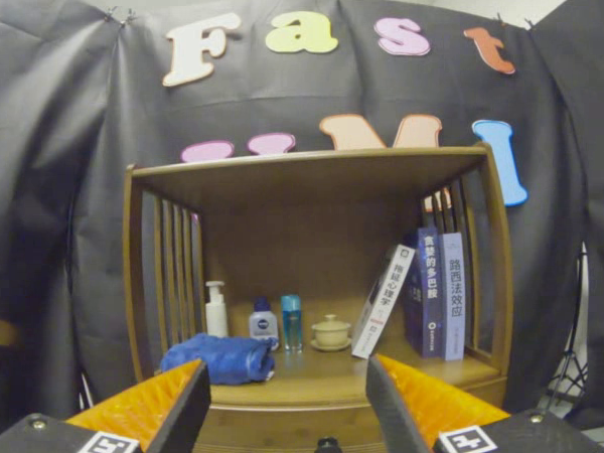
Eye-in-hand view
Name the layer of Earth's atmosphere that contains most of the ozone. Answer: The stratosphere
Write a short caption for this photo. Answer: A gripper faces a wooden shelf of household items in front of a black curtain with colorful letters.
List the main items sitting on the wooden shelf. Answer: Blue towel, bottles, lidded cup, books
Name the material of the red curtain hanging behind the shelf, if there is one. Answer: The curtain is black, not red.
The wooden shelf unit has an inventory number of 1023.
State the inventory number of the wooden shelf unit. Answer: 1023
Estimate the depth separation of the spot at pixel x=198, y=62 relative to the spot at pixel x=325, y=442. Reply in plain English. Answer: Just about 57.0 cm.
